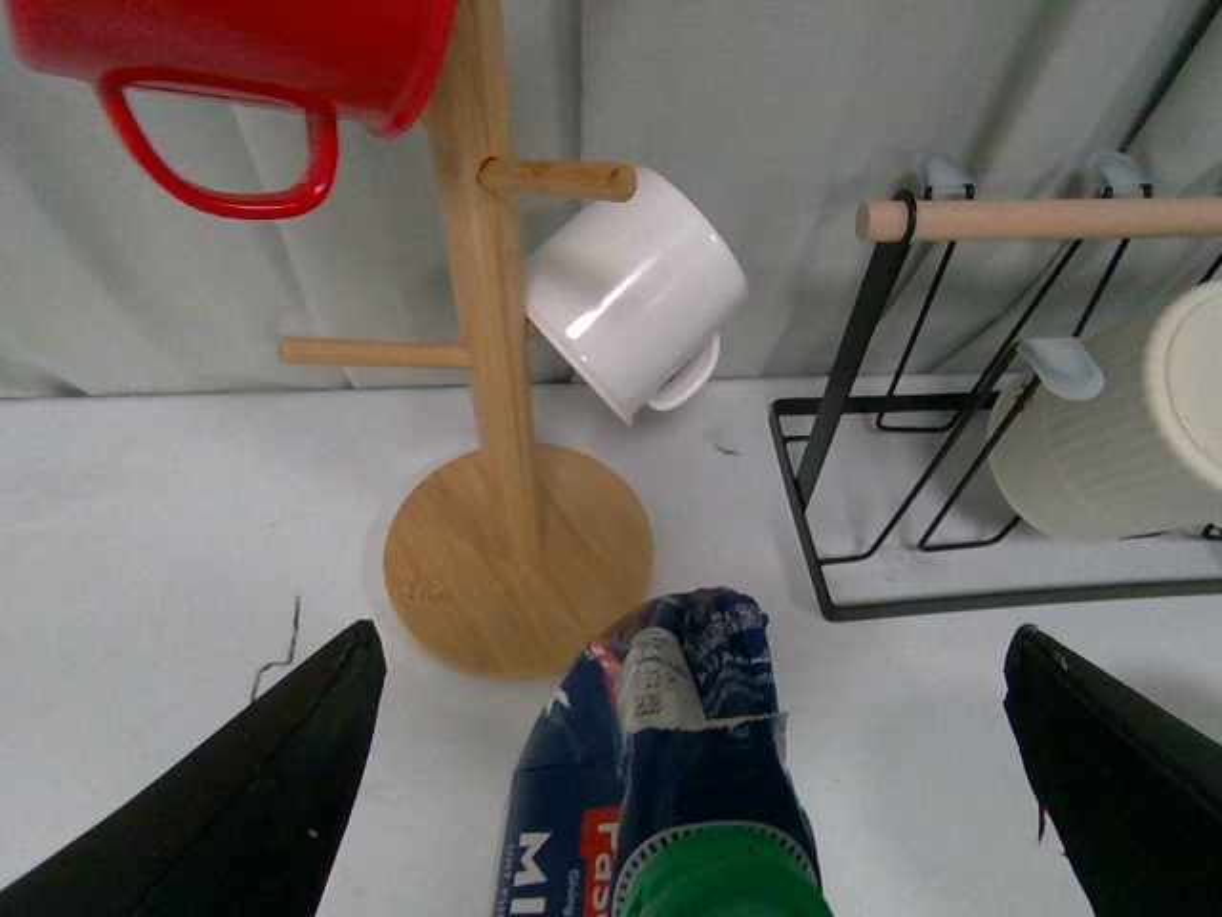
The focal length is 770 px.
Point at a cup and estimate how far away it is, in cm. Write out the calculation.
Pixel: (634, 287)
Edge pixels: (571, 363), (713, 229)
Apparent size = √((713 - 571)² + (363 - 229)²) = 195 px
Physical size ≈ 6.5 cm
Depth = focal length × physical size / apparent size = 770 × 6.5 / 195 = 25.7 cm
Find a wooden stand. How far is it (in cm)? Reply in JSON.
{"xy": [520, 549], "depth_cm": 34.0}
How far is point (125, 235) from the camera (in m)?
0.313
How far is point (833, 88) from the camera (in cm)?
27.8
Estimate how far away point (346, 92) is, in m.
0.153
